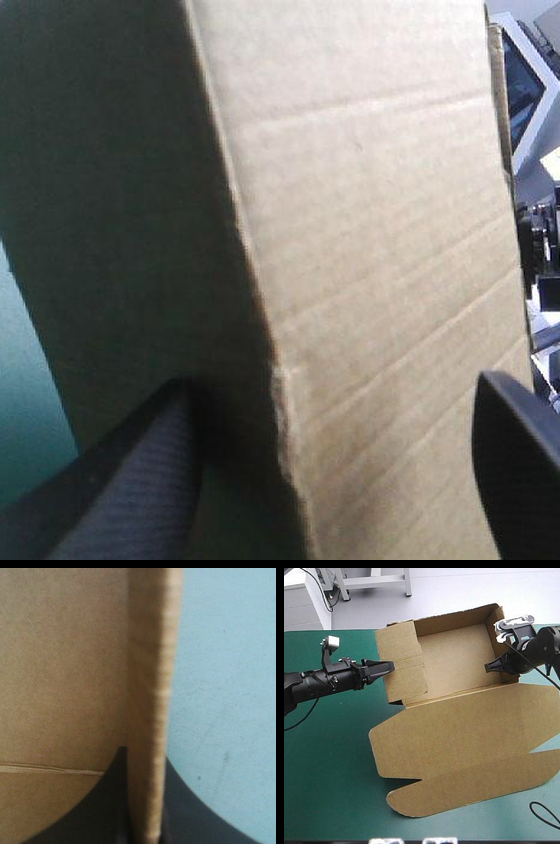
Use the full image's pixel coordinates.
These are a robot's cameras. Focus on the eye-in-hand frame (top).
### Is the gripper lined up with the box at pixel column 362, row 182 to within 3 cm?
No.

